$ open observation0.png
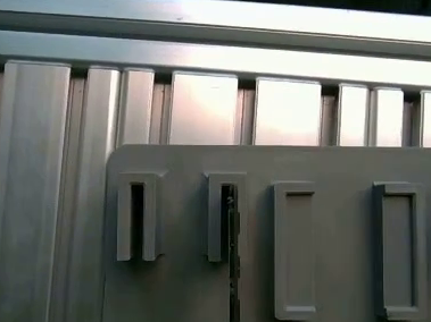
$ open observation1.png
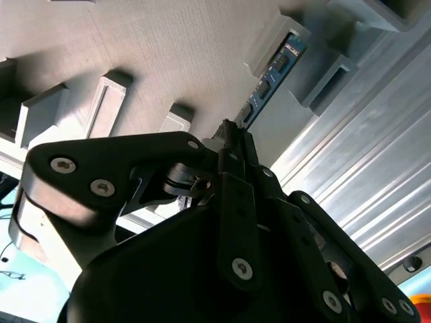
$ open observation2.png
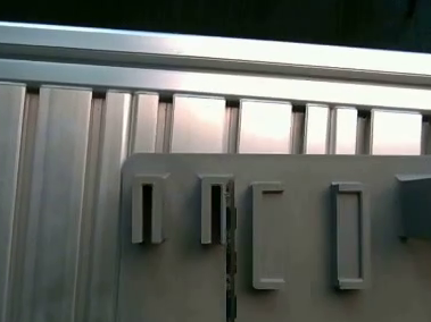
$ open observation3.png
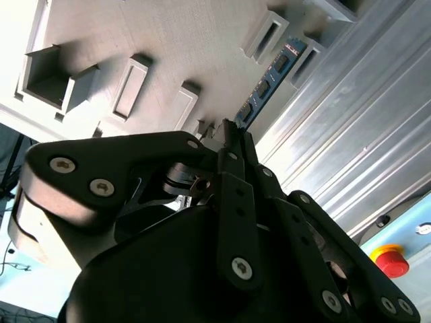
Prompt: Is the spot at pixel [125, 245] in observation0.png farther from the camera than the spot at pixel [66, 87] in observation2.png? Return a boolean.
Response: false

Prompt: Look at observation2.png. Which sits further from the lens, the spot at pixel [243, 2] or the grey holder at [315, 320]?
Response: the spot at pixel [243, 2]

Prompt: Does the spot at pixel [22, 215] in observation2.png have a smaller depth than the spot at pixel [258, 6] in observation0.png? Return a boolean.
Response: false

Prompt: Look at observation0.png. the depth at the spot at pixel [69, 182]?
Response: 0.204 m

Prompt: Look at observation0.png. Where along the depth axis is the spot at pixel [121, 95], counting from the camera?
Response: 0.209 m

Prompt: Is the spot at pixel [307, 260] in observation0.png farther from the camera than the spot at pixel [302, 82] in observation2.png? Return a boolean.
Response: false

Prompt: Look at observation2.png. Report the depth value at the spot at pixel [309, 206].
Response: 0.259 m

